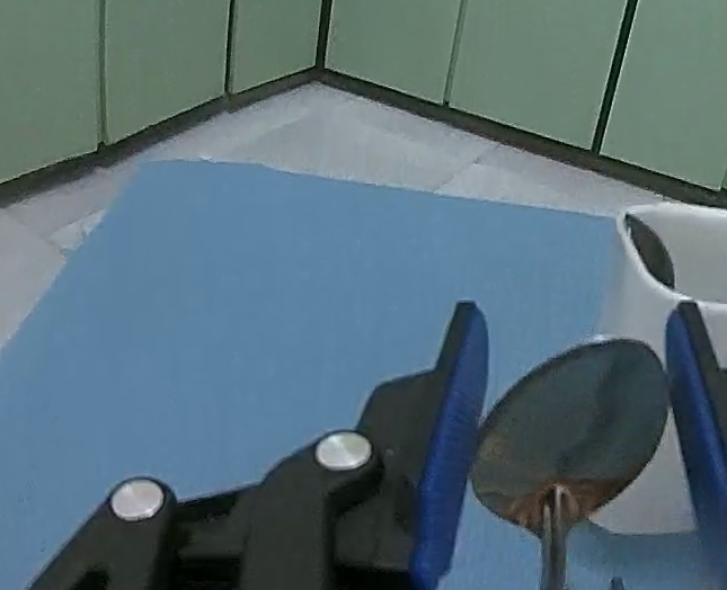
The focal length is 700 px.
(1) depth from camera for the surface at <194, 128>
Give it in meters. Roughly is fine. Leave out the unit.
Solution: 1.79
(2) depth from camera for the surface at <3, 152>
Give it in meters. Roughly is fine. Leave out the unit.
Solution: 1.31
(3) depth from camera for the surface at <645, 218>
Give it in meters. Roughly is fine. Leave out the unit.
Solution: 0.25
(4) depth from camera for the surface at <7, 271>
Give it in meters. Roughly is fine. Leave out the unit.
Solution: 1.20
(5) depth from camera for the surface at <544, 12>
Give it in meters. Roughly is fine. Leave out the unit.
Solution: 1.67
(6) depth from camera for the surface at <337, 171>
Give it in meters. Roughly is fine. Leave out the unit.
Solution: 1.67
